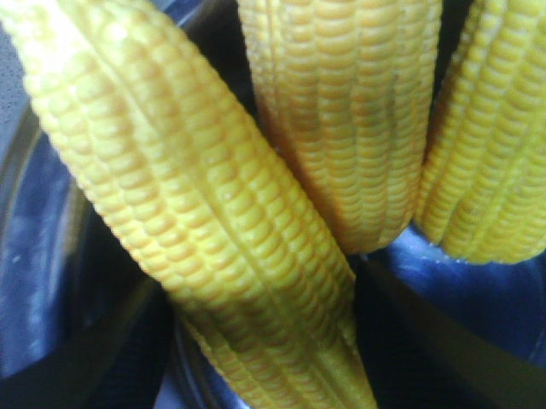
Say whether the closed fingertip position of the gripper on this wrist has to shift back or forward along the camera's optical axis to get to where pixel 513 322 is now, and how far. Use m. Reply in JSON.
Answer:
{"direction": "forward", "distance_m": 0.040}

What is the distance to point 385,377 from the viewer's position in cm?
9.0

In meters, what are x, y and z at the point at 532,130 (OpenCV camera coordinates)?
(0.064, -0.013, 0.103)

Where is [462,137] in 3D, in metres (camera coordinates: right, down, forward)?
(0.054, -0.013, 0.117)

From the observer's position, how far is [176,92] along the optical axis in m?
0.082

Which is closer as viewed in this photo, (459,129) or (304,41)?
(304,41)

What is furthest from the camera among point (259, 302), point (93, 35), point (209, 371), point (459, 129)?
point (209, 371)

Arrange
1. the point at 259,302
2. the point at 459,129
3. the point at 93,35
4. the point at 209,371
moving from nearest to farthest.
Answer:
the point at 93,35 < the point at 259,302 < the point at 459,129 < the point at 209,371

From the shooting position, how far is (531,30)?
9.1 cm

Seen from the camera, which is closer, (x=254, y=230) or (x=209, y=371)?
(x=254, y=230)

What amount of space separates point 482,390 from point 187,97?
7.0 centimetres

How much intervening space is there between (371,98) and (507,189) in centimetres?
5.1

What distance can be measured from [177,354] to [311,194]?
5.5cm

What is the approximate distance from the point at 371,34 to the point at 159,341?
0.264 ft

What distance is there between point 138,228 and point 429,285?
12.2cm

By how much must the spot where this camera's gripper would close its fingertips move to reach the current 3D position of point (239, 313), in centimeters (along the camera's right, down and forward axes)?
(-0.6, 0.0, -2.3)

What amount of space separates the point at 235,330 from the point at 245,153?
4.2cm

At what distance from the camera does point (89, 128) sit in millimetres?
80

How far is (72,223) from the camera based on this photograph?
11.6cm

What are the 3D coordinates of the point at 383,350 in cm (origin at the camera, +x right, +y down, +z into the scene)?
(2.5, 3.5, 9.1)

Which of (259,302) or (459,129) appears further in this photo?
(459,129)

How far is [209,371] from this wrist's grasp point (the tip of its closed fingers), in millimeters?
52

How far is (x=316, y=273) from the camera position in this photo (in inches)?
4.04

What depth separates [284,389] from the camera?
0.111m

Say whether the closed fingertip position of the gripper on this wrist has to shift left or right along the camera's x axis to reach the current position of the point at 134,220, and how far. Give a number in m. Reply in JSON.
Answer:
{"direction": "left", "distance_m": 0.028}

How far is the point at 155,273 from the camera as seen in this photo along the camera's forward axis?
9.8 cm

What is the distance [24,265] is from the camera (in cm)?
11.1
